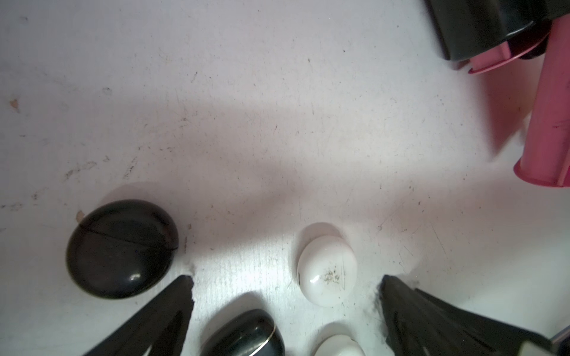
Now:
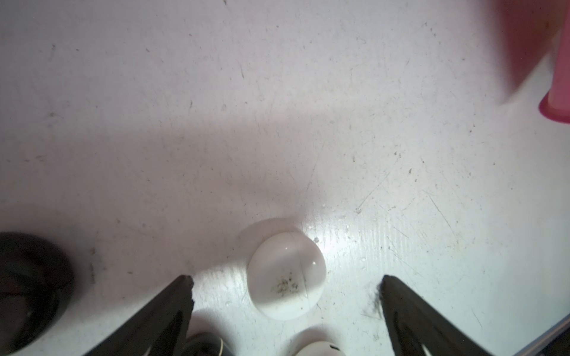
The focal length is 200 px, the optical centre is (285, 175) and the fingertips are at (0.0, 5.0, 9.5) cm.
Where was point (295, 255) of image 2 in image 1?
[339, 253]
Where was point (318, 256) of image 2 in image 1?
[353, 258]
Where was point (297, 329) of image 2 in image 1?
[325, 321]
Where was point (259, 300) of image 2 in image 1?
[309, 285]
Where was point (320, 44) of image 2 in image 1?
[366, 98]
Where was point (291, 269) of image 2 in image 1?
[336, 264]
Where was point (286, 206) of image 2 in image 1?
[329, 215]
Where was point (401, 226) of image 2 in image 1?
[409, 247]
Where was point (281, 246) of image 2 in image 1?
[328, 245]
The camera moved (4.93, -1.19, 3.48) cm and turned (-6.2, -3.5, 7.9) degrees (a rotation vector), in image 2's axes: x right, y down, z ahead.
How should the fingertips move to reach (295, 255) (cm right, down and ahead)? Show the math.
Match in image 1: (339, 253)
Lens distortion: small
With the camera's turn undone = (339, 253) rotated by (6.2, 3.5, -7.9) degrees = (359, 222)
Shift in x = 359 − 295 = 64 px
Pixels from centre = 359 − 285 = 74 px
Depth = (focal length × move right − pixels from centre × move ahead) / shift = (200 × 4.93 − 74 × 3.48) / 64 = (986 − 257.52) / 64 = 728.48 / 64 = 11.4 cm
Right of the camera ≈ 0.6 cm
Down from the camera ≈ 4.3 cm
Offset = (right, down, depth) − fingertips = (0.6, 4.3, 11.4) − (0.0, 5.0, 9.5) = (0.6, -0.7, 1.9) cm
If I closed now, would that point be between the fingertips? no
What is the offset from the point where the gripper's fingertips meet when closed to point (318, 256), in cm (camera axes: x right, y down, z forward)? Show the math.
Match in image 1: (353, 258)
Lens distortion: small
With the camera's turn undone = (353, 258) rotated by (6.2, 3.5, -7.9) degrees = (373, 225)
Shift in x = 373 − 318 = 55 px
Pixels from centre = 373 − 285 = 88 px
Depth = (focal length × move right − pixels from centre × move ahead) / shift = (200 × 4.93 − 88 × 3.48) / 55 = (986 − 306.24) / 55 = 679.76 / 55 = 12.4 cm
Right of the camera ≈ 2.0 cm
Down from the camera ≈ 4.7 cm
Offset = (right, down, depth) − fingertips = (2.0, 4.7, 12.4) − (0.0, 5.0, 9.5) = (2.0, -0.3, 2.9) cm
If I closed now, would that point be between the fingertips? no
